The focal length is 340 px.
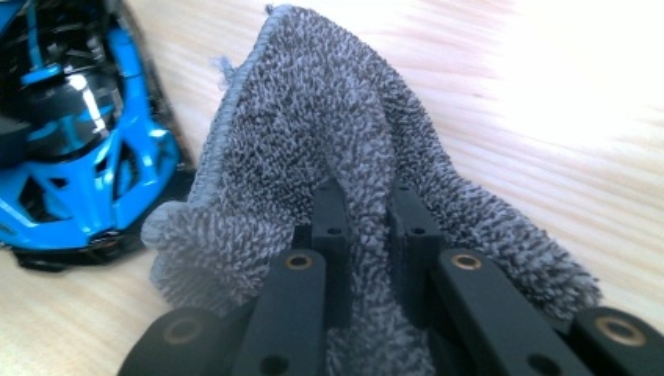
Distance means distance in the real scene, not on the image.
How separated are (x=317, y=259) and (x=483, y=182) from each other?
0.09 metres

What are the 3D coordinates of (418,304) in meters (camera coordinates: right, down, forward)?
(0.019, 0.025, 0.073)

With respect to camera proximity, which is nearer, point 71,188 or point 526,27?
point 71,188

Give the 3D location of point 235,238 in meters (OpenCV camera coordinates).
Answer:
(-0.024, 0.013, 0.085)

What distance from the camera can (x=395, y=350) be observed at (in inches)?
2.83

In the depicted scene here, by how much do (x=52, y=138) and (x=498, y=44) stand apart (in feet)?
0.64

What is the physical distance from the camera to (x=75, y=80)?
0.12 m

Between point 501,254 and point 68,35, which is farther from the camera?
point 68,35

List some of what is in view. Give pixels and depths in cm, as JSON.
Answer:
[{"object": "folded grey cloth", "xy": [329, 141], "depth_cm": 9.1}]

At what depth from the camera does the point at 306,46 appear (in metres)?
0.10

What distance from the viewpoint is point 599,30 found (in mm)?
171

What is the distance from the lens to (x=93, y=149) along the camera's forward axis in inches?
4.52

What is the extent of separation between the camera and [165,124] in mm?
123

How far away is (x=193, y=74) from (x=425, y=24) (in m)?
0.12

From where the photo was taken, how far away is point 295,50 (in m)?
0.10

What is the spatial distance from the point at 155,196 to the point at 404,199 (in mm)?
83

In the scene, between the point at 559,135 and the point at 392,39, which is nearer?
the point at 559,135

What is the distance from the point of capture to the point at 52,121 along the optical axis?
11.8cm
